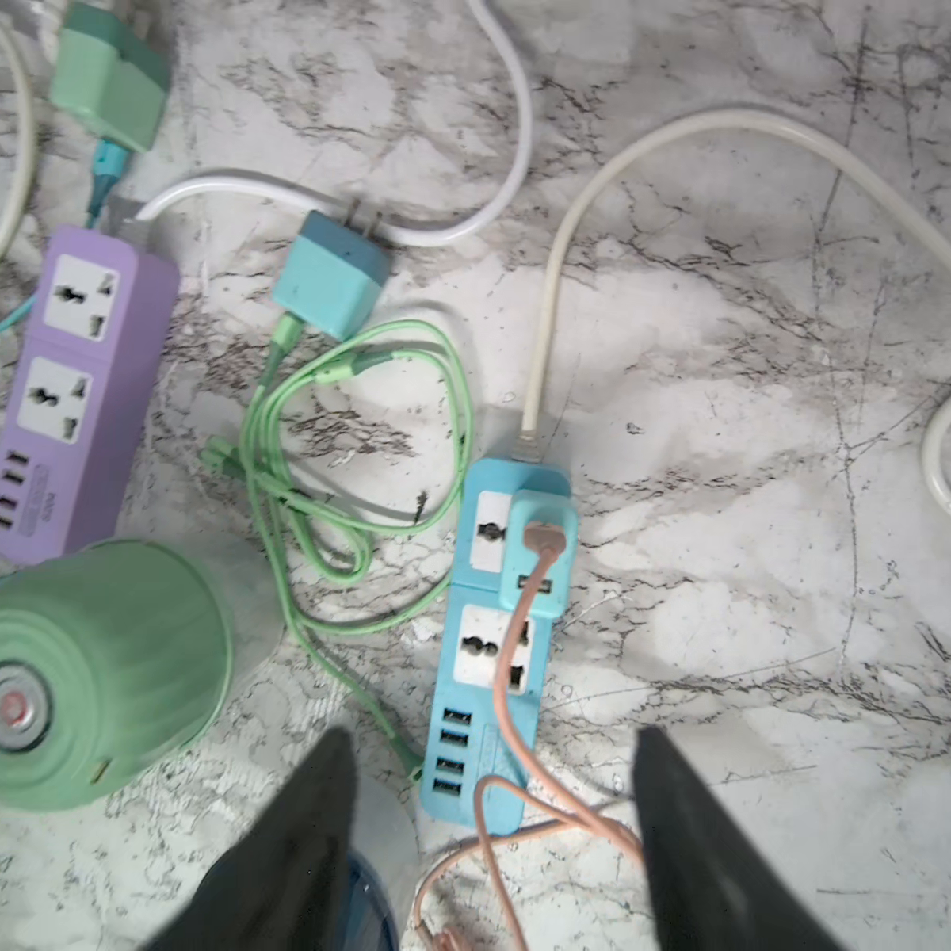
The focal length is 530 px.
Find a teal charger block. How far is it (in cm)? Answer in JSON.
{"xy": [332, 279], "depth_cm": 25.4}
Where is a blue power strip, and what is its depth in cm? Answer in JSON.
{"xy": [517, 493], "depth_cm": 21.9}
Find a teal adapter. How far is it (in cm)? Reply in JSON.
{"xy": [110, 87], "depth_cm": 25.6}
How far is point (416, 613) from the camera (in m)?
0.278
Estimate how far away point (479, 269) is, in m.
0.273
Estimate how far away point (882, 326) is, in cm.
25.2
